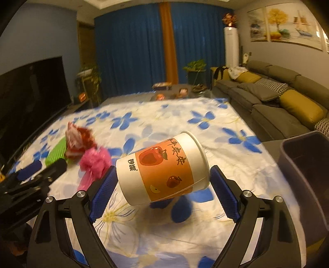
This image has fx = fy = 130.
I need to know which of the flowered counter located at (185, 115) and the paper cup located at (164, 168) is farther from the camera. flowered counter
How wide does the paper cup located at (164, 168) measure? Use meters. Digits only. 0.052
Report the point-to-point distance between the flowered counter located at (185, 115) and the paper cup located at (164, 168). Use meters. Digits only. 0.280
